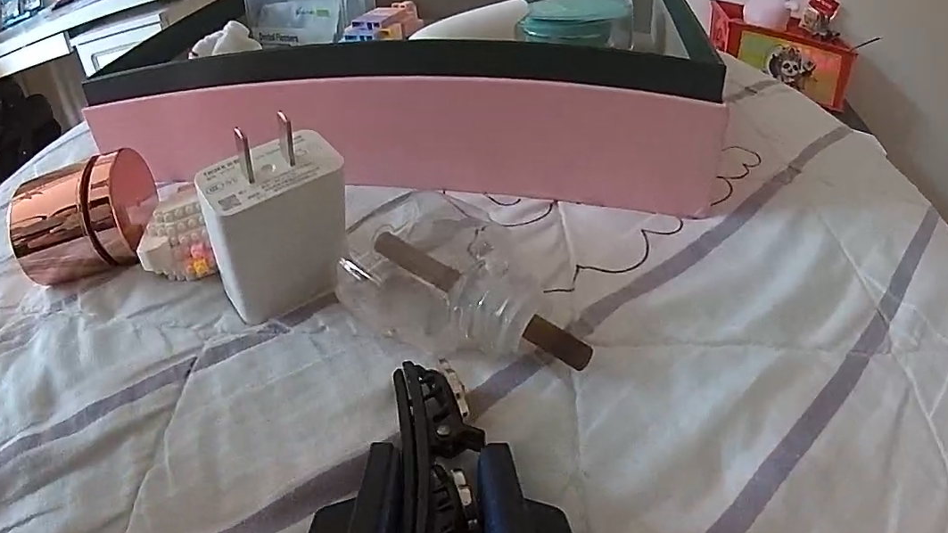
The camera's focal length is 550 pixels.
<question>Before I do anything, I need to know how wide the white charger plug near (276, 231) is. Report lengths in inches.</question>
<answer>around 1.6 inches</answer>
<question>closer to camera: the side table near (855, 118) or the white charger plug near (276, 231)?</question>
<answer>the white charger plug</answer>
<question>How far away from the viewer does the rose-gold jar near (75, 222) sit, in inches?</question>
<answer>around 6.5 inches</answer>
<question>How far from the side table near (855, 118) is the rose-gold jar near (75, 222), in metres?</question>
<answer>around 1.398 metres</answer>
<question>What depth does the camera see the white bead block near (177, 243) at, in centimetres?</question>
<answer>around 16.5 centimetres</answer>
